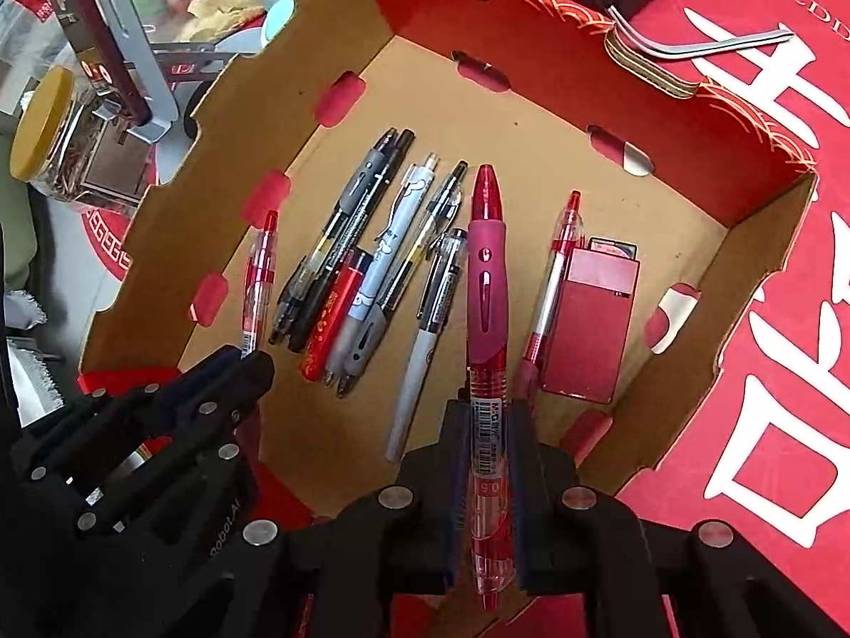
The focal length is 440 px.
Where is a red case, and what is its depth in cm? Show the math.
Location: (597, 292)
Edge pixels: (574, 396), (606, 254)
Apparent size = sqrt((606 - 574)**2 + (396 - 254)**2) = 146 px
True size ~ 6.6 cm
Depth = focal length * true size / apparent size = 440 * 6.6 / 146 = 19.9 cm
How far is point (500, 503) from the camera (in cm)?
11.6
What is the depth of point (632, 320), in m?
0.210
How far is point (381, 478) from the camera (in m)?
0.220
